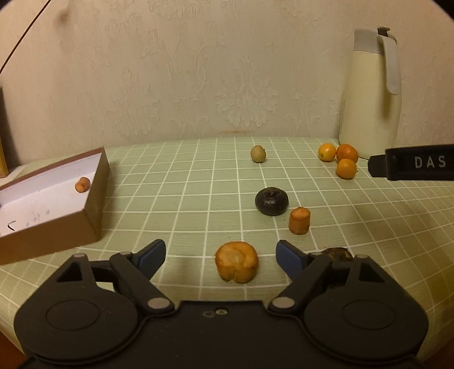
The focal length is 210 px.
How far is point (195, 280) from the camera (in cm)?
17.0
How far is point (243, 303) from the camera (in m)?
0.062
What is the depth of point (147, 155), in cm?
39.8
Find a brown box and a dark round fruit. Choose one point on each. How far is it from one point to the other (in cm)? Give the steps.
Brown box: at (56, 227), depth ≈ 17.6 cm
Dark round fruit: at (271, 200), depth ≈ 23.0 cm
Gap across the image ≈ 23.8 cm
Depth gap = 23.0 - 17.6 = 5.4 cm
Distance = sqrt(gap across the image^2 + depth gap^2) = sqrt(23.8^2 + 5.4^2) = 24.4 cm
